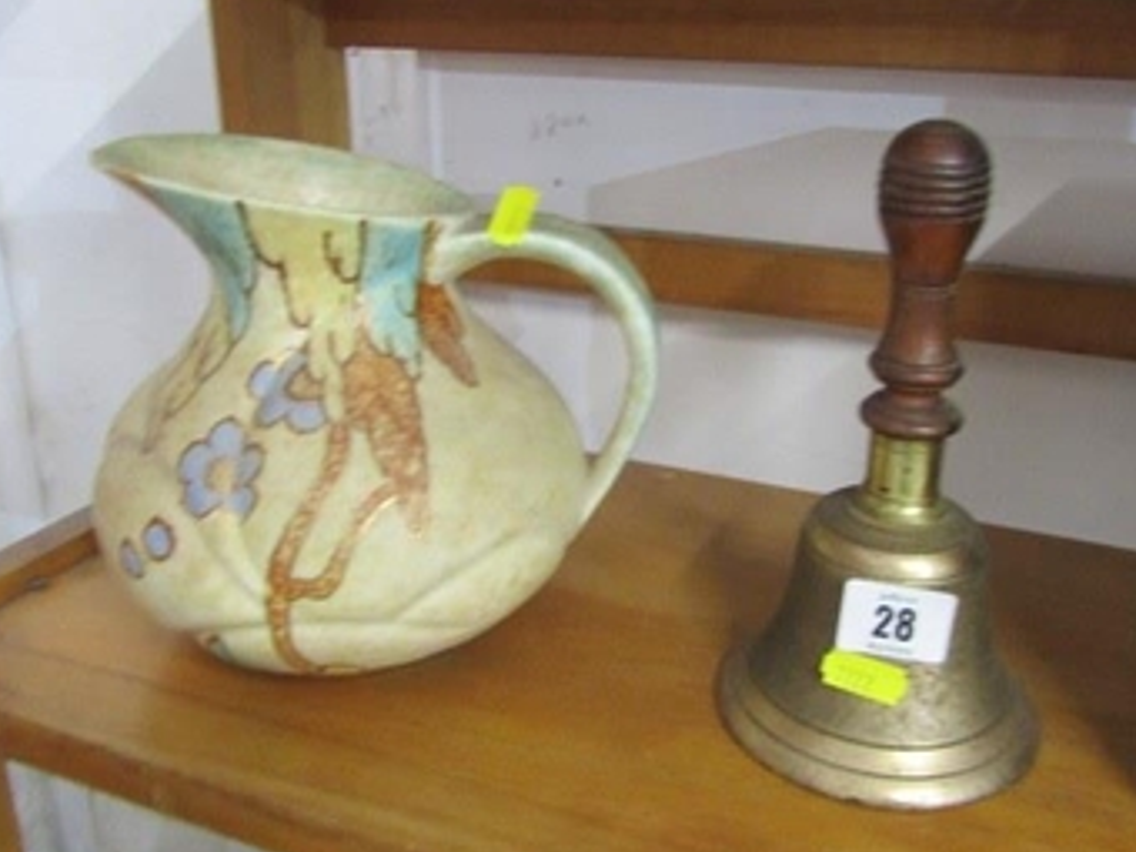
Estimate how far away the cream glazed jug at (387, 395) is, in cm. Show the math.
Opposite edges: (120, 406), (653, 402)
True size ~ 19.2 cm
Apparent size = sqrt((653 - 120)**2 + (406 - 402)**2) = 533 px
Focal length ~ 1190 px
Distance from the camera = focal length * true size / apparent size = 1190 * 19.2 / 533 = 42.9 cm
